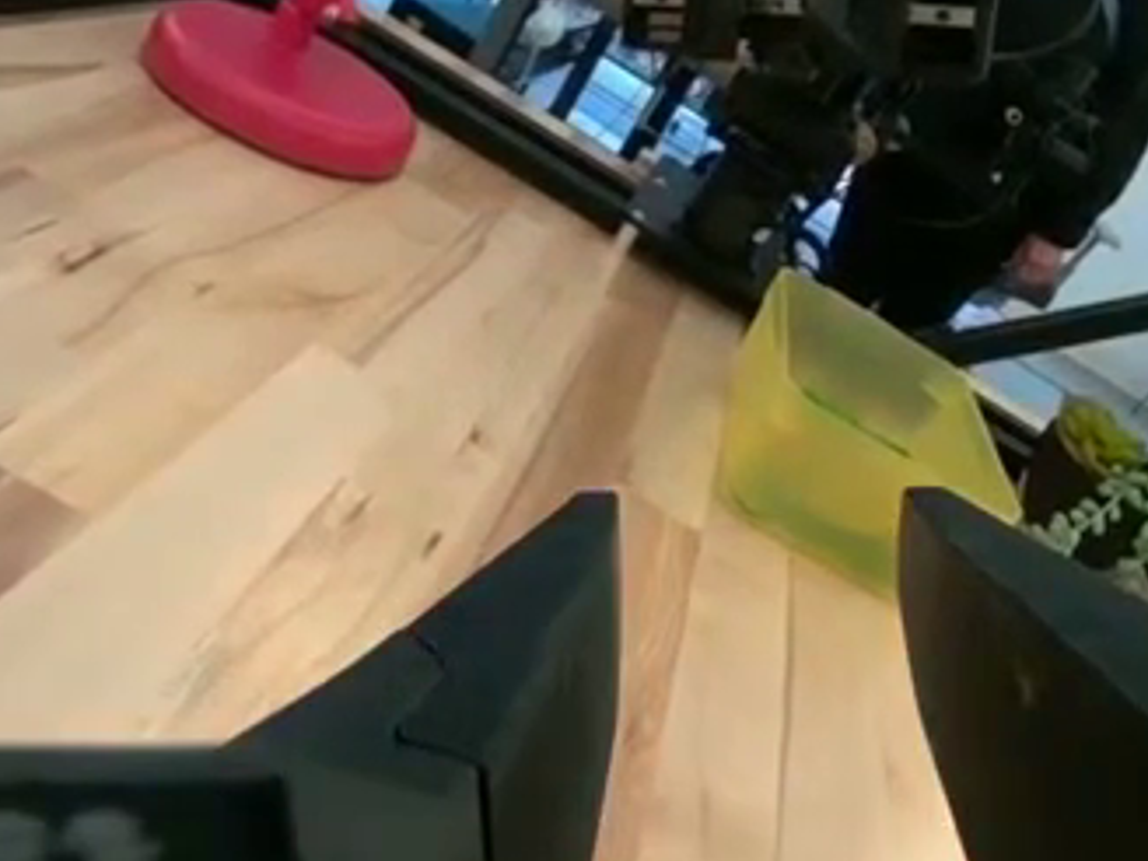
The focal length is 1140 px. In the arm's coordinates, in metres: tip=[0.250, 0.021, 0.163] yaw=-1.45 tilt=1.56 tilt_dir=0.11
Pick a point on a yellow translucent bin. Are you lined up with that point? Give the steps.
Yellow translucent bin: pixel (813, 425)
Spot straight below the gripper: below the image
Error right in the image ≈ 0.122 m
Error up in the image ≈ 0.353 m
Image right, in the arm's axes = (cos(yaw), sin(yaw)) = (cos(-1.45), sin(-1.45)) = (0.121, -0.993)
Image up, in the arm's axes = (-sin(yaw), cos(yaw)) = (0.993, 0.121)
Move = error right · image right + error up · image up = 0.122 · (0.121, -0.993) + 0.353 · (0.993, 0.121) = (0.365, -0.078) m
Goal = tip + move = (0.250, 0.021) + (0.365, -0.078) = (0.615, -0.057) m
Distance to move = √(0.365² + (-0.078)²) = 0.373 m
Lined up (within 0.02 m)? 0.373 ≥ 0.02, so no
